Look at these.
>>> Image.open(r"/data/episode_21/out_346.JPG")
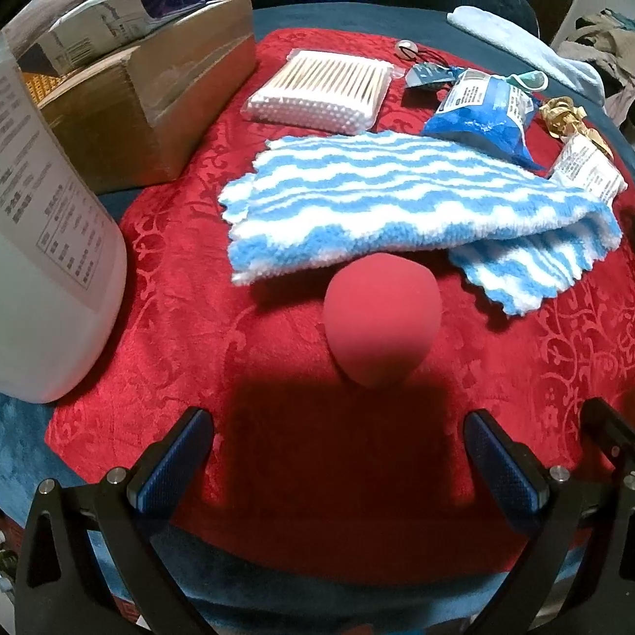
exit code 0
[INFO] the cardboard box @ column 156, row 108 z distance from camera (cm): 9.4
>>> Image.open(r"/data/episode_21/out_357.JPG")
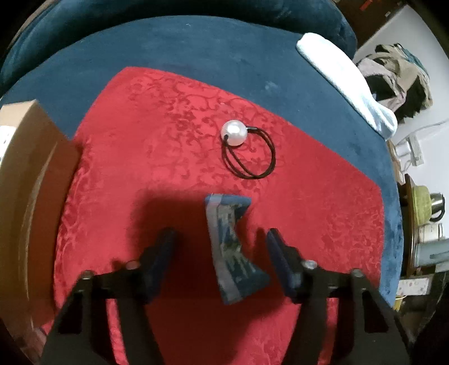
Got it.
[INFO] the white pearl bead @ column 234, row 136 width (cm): 2.4
